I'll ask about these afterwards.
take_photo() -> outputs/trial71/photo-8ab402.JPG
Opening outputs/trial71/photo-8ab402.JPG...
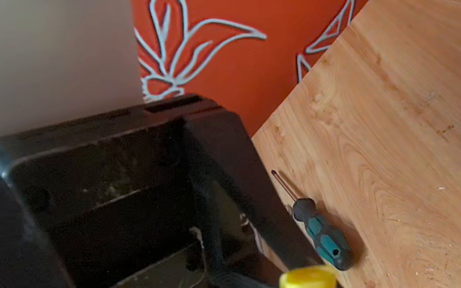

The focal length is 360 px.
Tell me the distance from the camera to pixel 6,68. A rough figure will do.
approx. 111 mm
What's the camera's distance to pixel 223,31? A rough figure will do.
approx. 583 mm
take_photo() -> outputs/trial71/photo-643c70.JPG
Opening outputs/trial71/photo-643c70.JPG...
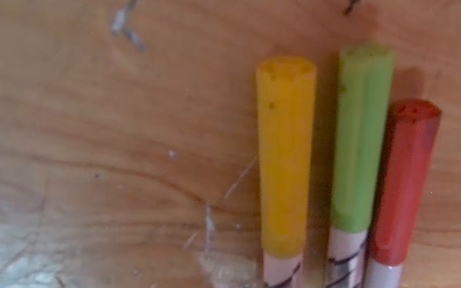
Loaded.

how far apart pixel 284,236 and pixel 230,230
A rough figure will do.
approx. 17 mm
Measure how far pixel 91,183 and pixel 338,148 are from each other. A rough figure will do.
approx. 54 mm
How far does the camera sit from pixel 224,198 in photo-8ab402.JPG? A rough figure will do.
approx. 130 mm
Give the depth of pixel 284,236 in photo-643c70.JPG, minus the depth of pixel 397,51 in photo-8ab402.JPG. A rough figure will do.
-348 mm
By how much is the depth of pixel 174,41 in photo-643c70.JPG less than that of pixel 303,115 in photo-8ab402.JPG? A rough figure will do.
452 mm
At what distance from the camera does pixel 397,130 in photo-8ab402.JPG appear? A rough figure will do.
approx. 370 mm
